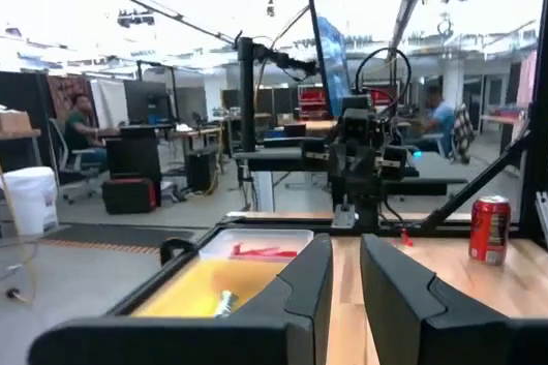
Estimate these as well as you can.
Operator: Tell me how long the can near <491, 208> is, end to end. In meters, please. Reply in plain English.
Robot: The estimate for the length of the can near <491, 208> is 0.125m.
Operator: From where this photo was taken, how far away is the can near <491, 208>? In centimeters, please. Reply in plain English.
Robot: The can near <491, 208> appears at a camera distance of 60.0cm.
